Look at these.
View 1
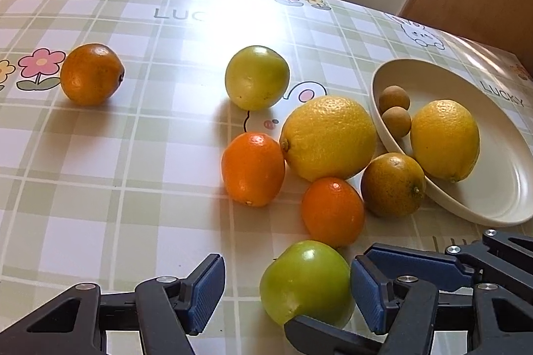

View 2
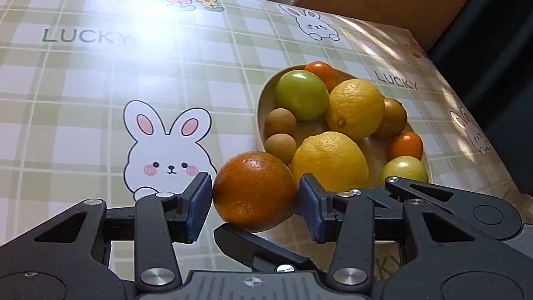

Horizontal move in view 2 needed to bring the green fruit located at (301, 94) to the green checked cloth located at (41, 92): left.
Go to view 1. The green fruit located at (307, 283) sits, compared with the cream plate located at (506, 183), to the left in the photo.
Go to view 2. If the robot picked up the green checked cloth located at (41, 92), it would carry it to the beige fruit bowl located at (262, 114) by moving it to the right in the frame.
